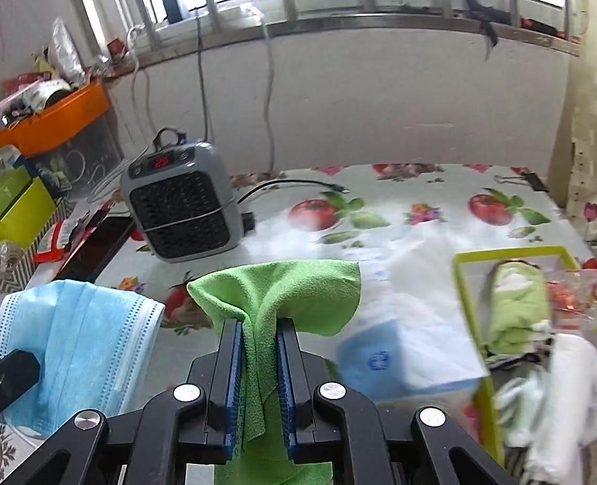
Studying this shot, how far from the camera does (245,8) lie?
47.8 centimetres

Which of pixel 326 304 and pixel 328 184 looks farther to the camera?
pixel 328 184

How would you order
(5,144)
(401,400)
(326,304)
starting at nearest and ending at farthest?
(326,304) → (401,400) → (5,144)

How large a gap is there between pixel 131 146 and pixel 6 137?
0.304 m

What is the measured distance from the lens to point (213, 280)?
0.128m

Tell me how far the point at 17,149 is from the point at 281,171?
54.1 centimetres

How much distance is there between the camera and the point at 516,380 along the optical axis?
0.177m

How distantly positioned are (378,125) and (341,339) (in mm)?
467

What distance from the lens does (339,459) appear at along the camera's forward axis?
0.215 feet

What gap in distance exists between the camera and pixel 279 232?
1.296ft

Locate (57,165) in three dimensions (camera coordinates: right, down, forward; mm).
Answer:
(-489, -164, 519)

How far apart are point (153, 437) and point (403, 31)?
597 millimetres

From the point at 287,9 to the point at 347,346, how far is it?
1.736 ft

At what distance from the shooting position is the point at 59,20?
420mm

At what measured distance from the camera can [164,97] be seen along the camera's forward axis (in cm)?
57.9

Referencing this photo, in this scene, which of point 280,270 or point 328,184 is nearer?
point 280,270

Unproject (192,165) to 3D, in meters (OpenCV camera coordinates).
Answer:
(-0.102, -0.075, 0.298)

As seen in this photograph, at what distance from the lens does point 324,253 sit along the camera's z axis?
0.359 metres

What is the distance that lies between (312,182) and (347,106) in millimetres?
203

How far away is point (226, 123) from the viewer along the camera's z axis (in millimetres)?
608

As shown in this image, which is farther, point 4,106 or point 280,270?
point 4,106

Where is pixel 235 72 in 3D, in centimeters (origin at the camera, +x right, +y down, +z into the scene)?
(-10.8, -31.6, 53.4)

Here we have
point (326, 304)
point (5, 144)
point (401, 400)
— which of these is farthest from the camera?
point (5, 144)
